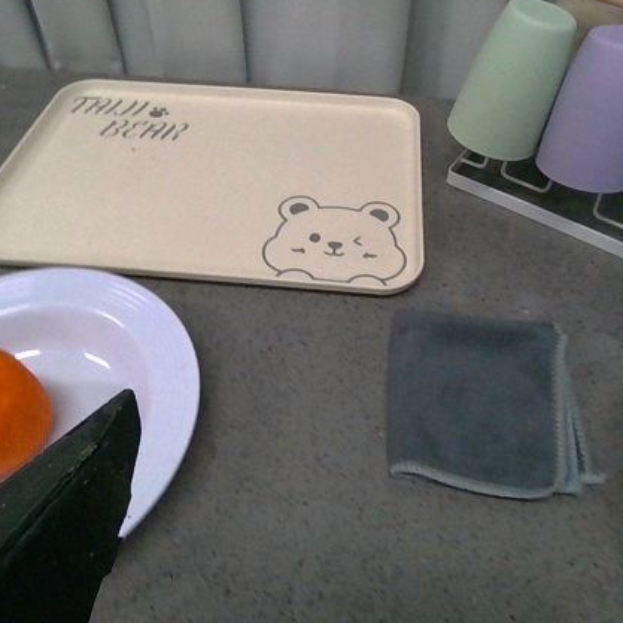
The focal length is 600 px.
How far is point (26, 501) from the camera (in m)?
0.074
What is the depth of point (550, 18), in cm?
43.2
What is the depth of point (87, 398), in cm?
38.5
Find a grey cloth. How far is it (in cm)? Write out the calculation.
Position in the image: (482, 403)
Edges: (387, 396), (577, 415)
Size in the image = √((577 − 387)² + (415 − 396)²) = 191 px
True size ≈ 12.2 cm
Depth = focal length × true size / size in the image = 600 × 12.2 / 191 = 38.3 cm
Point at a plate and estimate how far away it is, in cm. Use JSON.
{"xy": [194, 182], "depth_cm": 54.6}
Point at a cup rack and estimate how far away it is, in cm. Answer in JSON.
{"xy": [598, 219], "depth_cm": 50.8}
